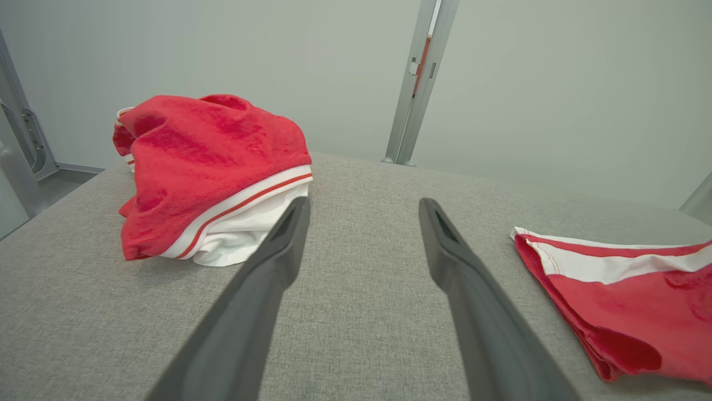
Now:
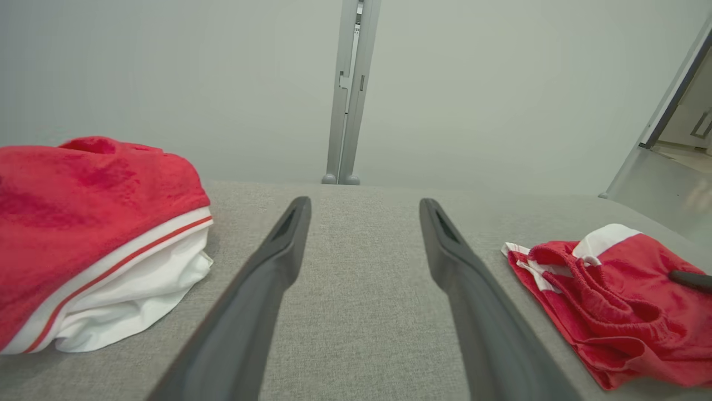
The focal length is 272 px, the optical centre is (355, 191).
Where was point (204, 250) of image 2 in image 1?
hidden
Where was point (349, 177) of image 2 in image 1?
[407, 162]
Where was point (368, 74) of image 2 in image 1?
[440, 62]
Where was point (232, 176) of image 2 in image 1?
hidden
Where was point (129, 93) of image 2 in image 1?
[219, 67]
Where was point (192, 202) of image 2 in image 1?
[301, 158]
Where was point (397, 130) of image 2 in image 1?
[461, 120]
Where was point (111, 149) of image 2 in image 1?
[241, 106]
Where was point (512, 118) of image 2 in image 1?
[586, 117]
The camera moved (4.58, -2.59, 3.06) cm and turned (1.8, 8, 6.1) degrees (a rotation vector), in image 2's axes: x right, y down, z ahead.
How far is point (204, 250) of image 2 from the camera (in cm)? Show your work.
In image 1: hidden, so can't triangulate
Depth ≈ 26.1 cm
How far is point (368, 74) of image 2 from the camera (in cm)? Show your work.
In image 1: (440, 62)
Lens distortion: small
With the camera's turn undone = (440, 62) rotated by (-1.8, -8, -6.1) degrees = (386, 70)
Parallax in x = 386 − 368 = 18 px
Pixels from centre = 386 − 355 = 31 px
Depth = (focal length × move right − pixels from centre × move ahead) / parallax = (272 × 4.58 − 31 × 3.06) / 18 = (1245.76 − 94.86) / 18 = 1150.9 / 18 = 63.9 cm
